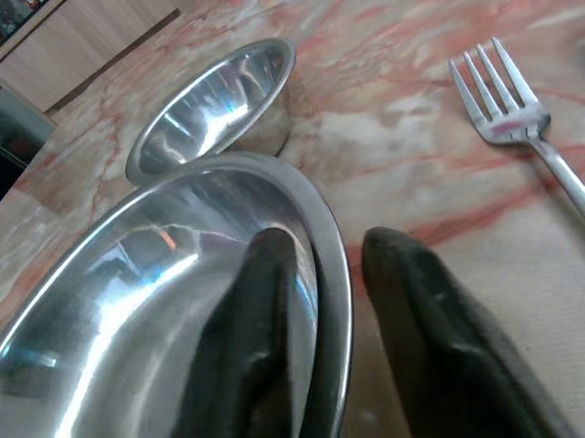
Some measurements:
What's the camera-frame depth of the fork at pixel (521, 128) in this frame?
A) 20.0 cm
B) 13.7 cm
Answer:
B)
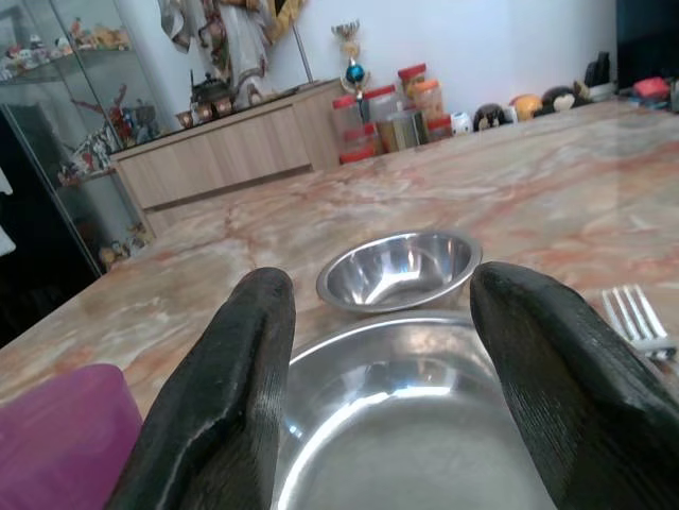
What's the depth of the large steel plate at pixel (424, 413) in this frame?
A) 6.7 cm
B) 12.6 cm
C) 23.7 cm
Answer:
C)
